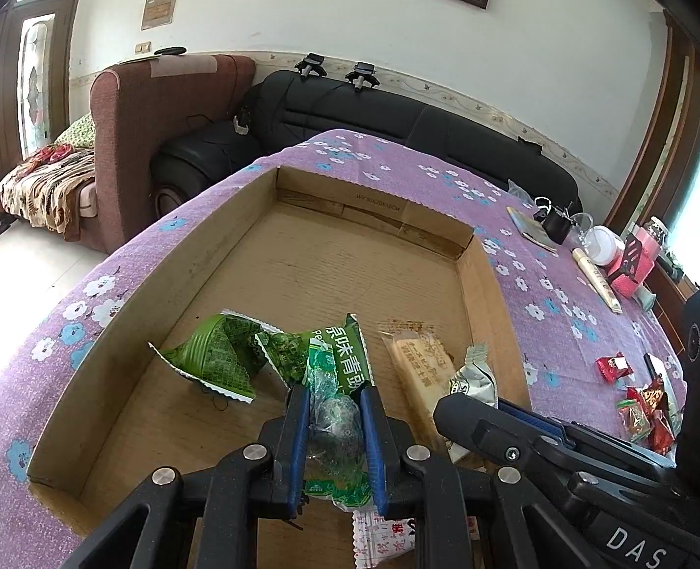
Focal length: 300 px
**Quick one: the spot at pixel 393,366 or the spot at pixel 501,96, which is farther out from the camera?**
spot at pixel 501,96

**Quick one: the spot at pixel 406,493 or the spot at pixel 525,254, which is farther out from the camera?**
spot at pixel 525,254

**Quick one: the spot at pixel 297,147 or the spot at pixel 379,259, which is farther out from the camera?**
spot at pixel 297,147

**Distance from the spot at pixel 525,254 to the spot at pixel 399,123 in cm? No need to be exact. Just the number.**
118

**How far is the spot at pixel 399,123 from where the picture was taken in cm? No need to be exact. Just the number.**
130

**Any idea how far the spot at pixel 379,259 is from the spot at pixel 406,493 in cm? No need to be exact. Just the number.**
21

